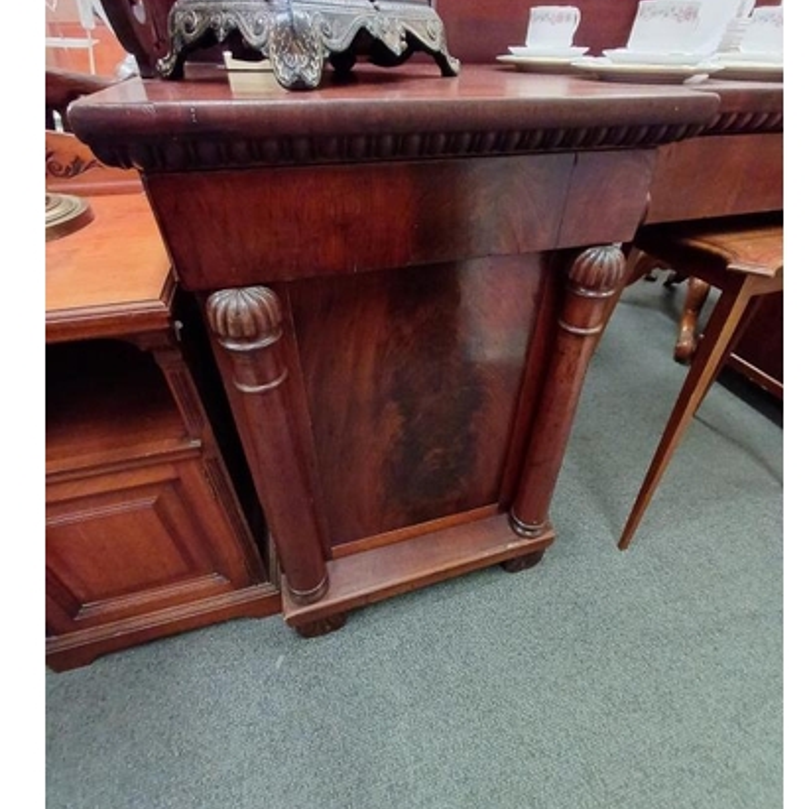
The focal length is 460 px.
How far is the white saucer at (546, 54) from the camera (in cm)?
70.2
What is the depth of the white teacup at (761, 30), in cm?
74.4
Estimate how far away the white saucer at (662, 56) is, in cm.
58.2
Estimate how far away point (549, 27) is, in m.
0.704
